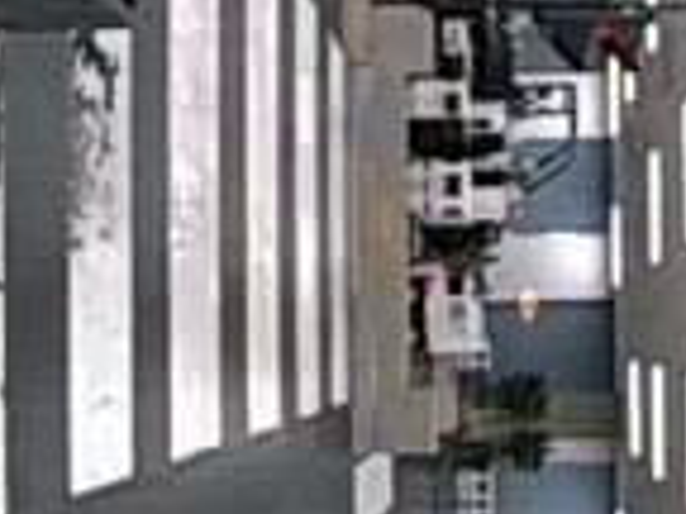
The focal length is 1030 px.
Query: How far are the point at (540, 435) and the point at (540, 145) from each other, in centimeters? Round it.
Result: My estimate is 365 cm.
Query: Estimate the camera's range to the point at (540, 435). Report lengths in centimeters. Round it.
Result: The point at (540, 435) sits about 1274 cm away.
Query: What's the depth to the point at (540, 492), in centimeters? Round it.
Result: The depth is 1274 cm.
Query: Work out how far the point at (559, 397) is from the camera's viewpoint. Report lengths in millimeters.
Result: It's 12748 mm away.
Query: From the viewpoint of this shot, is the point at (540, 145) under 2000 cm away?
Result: Yes
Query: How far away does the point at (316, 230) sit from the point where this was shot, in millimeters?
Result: Depth: 5795 mm.
